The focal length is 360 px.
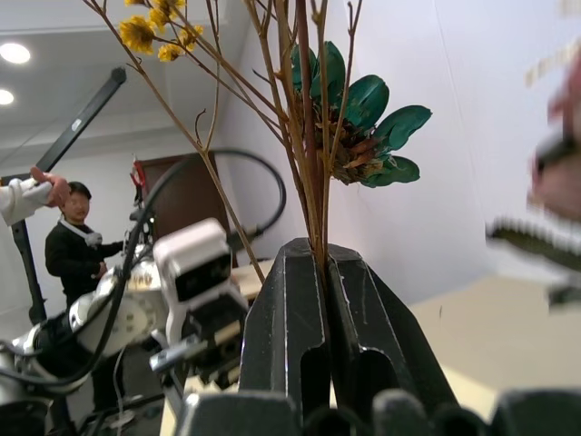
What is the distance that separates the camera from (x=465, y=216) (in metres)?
0.835

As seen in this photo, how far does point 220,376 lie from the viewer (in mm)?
246

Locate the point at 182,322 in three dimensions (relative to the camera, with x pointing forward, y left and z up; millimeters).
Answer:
(239, 69, -70)

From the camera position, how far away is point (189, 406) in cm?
4.8

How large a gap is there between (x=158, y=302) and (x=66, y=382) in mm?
107

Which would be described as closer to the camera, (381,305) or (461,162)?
(381,305)

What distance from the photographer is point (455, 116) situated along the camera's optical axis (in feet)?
2.580

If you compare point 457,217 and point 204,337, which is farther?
point 457,217

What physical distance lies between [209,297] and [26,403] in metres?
0.213

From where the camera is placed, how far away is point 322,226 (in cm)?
8.4

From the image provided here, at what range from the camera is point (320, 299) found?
6.7 cm

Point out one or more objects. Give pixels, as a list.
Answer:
- person (73, 246)

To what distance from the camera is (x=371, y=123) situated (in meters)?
0.104

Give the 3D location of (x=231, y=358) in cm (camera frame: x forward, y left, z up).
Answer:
(24.8, 3.8, -9.8)

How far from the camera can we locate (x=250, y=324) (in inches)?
2.61

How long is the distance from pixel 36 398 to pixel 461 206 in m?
0.840

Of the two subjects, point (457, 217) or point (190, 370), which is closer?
point (190, 370)

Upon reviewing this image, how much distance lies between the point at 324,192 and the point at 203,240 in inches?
6.41
